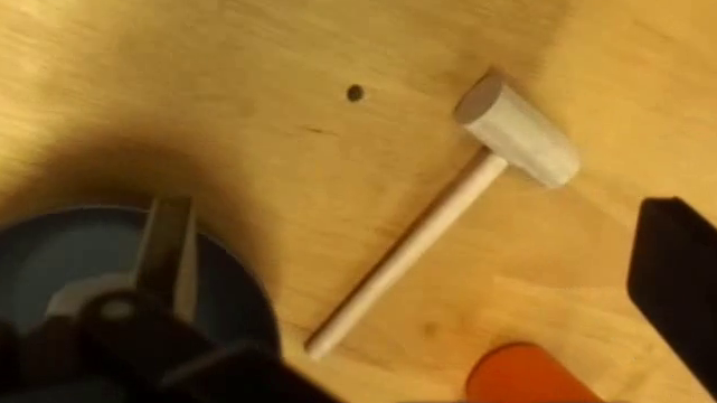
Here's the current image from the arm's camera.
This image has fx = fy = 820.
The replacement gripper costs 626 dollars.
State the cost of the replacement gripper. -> 626 dollars
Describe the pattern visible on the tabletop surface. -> Wood grain
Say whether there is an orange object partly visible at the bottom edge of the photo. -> Yes, there is
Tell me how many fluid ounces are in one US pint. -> 16 fluid ounces
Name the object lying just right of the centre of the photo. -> A mallet
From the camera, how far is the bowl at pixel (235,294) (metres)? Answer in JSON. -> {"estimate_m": 0.388}
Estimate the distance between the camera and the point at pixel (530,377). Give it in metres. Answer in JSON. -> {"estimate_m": 0.477}
